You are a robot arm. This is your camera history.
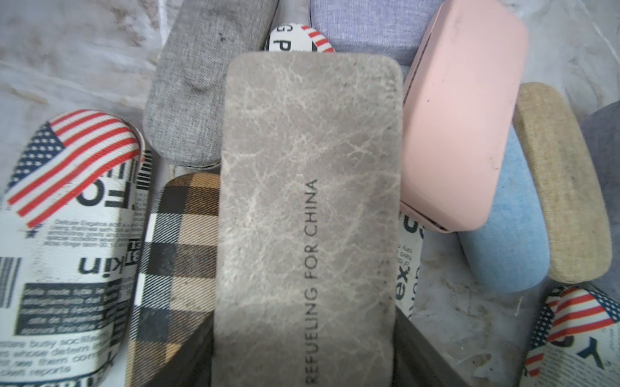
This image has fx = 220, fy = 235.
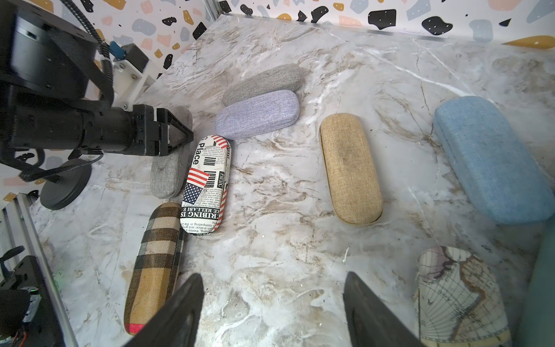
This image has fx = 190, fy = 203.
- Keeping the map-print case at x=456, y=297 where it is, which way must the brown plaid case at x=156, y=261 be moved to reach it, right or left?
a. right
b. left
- a.
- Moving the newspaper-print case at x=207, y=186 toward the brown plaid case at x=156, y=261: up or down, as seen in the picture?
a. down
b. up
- a.
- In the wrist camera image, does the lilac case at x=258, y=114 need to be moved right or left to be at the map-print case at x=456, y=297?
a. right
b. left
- a.
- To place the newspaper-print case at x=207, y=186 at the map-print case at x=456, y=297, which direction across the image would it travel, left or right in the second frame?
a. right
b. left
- a.
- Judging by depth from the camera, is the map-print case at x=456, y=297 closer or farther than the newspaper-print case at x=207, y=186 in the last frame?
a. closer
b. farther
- a.
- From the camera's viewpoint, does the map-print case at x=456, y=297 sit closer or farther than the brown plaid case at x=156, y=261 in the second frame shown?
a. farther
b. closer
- b.
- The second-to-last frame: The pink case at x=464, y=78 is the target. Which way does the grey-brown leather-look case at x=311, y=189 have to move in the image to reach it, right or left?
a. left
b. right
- b.
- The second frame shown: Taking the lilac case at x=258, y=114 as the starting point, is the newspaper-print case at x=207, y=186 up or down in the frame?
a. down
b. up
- a.
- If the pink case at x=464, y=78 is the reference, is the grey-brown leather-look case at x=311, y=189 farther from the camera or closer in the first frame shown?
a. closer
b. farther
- a.
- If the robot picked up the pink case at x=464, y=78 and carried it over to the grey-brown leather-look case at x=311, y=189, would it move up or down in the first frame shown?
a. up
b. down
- b.
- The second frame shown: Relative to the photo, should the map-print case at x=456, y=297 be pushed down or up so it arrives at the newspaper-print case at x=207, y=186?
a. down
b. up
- b.
